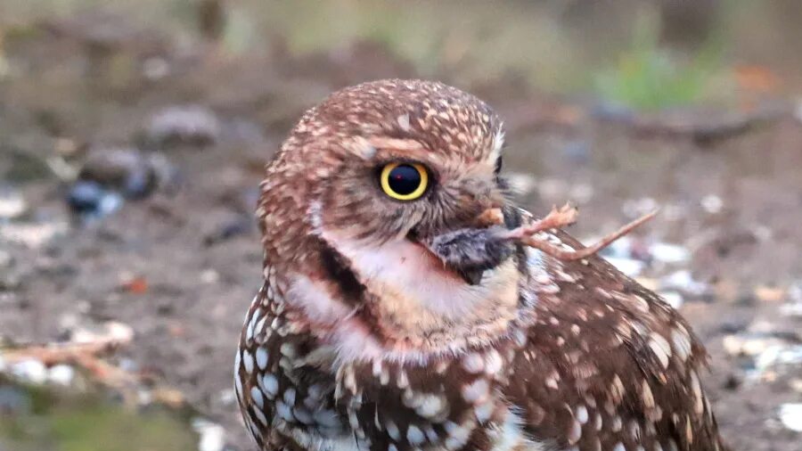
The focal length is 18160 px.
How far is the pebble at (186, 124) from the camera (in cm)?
521.9
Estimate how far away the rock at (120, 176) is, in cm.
480.0
